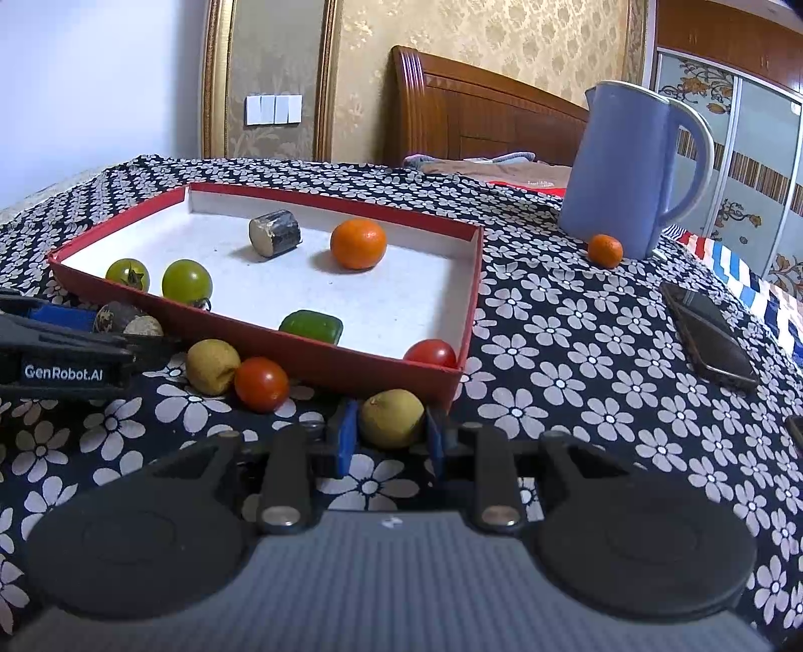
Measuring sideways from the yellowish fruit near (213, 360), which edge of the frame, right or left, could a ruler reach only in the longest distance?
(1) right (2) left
1
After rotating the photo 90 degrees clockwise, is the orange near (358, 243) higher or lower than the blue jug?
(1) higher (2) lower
1
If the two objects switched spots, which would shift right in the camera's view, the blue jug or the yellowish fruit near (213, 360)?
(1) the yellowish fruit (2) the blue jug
1
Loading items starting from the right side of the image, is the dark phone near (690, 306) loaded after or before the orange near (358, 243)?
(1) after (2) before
2
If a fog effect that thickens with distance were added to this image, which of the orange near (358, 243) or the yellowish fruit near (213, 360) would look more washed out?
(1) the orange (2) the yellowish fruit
1
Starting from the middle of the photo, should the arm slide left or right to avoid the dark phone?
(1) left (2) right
1
